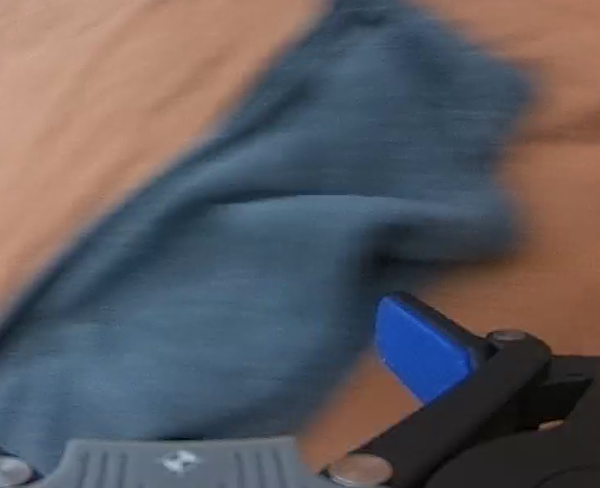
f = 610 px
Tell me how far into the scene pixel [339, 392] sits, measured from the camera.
Depth: 251 millimetres.
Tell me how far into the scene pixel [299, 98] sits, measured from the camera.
Depth: 315 millimetres.
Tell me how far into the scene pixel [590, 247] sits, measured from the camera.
Depth: 223 millimetres.
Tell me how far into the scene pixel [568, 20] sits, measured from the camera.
Depth: 259 millimetres.
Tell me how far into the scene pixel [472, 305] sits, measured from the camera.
Depth: 243 millimetres.
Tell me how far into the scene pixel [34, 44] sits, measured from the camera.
Depth: 594 millimetres.
